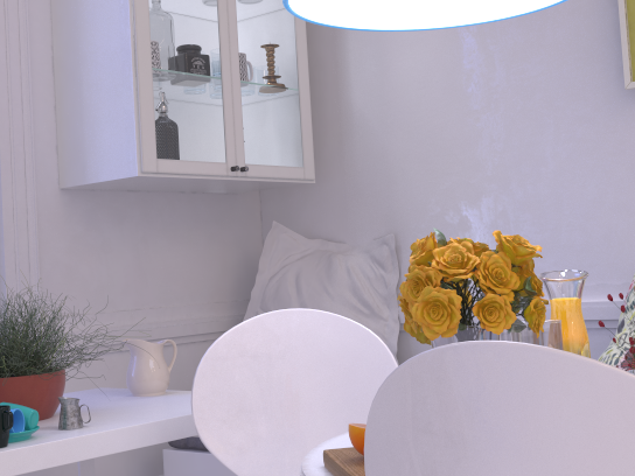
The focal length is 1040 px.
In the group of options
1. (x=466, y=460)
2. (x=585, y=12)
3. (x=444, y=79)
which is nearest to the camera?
(x=466, y=460)

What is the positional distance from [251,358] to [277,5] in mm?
1762

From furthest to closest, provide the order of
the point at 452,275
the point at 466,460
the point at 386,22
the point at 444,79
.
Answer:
the point at 444,79 > the point at 386,22 > the point at 452,275 > the point at 466,460

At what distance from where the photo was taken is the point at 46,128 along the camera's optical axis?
3.30 metres

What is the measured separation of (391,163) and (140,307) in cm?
100

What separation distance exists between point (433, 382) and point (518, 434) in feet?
0.35

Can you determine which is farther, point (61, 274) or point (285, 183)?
point (285, 183)

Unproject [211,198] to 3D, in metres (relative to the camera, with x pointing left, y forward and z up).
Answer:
(0.39, 3.85, 0.15)

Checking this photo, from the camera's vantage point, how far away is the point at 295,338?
2.23 metres

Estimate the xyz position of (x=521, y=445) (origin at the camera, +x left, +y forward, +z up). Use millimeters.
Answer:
(-194, 989, -197)

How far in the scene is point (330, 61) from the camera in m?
3.81

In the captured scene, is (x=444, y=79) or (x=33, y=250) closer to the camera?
(x=33, y=250)

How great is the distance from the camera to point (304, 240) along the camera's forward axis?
3828 mm

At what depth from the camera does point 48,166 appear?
3297 mm

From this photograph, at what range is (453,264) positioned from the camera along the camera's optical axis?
157 centimetres

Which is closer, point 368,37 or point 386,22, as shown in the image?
point 386,22

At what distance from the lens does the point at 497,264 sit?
5.15 feet

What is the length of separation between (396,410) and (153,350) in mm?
1729

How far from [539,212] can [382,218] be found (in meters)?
0.62

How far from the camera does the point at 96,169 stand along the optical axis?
3.20 metres

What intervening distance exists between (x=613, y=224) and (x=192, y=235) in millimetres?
1491

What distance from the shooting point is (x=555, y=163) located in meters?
3.24

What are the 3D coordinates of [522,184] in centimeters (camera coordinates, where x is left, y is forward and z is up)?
(-66, 331, 17)
